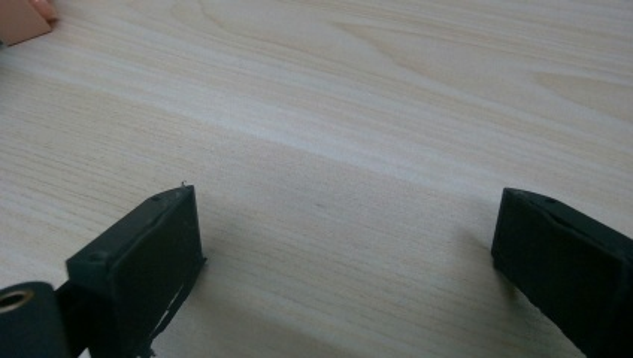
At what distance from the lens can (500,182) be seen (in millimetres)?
111

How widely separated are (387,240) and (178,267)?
60 mm

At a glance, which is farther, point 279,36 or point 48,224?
point 279,36

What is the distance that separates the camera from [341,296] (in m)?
0.09

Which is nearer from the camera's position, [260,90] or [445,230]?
[445,230]

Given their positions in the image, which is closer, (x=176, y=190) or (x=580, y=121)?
(x=176, y=190)

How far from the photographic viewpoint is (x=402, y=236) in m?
0.10

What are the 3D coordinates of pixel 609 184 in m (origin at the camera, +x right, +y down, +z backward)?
(0.101, 0.002, -0.111)

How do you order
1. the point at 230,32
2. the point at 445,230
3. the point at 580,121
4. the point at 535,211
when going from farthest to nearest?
the point at 230,32, the point at 580,121, the point at 445,230, the point at 535,211

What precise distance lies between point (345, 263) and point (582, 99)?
4.61 inches

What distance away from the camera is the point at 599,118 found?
124 mm

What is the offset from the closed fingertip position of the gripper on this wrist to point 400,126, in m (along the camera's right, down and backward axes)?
(0.023, -0.026, -0.010)

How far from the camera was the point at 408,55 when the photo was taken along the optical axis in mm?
140

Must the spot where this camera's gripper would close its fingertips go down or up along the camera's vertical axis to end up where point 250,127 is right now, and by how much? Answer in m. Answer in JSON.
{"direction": "up", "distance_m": 0.026}

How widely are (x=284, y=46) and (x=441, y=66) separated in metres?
0.07

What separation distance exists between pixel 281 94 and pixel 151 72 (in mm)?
57

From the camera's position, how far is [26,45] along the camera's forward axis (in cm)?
14.4

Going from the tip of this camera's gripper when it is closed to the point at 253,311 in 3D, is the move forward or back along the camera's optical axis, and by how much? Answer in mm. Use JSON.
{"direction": "back", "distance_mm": 20}

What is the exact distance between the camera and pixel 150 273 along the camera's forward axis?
0.207 ft

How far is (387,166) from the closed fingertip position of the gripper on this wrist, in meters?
0.02

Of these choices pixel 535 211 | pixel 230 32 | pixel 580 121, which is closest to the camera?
pixel 535 211

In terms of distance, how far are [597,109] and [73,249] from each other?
0.19 metres

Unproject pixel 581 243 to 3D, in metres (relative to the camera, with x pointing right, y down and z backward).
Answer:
(0.051, 0.012, -0.061)

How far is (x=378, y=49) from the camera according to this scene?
0.465ft

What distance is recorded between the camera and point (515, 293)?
0.09 meters

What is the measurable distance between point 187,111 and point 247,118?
2.4 cm

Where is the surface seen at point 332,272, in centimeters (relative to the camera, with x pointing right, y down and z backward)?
(0.5, 2.8, -9.7)
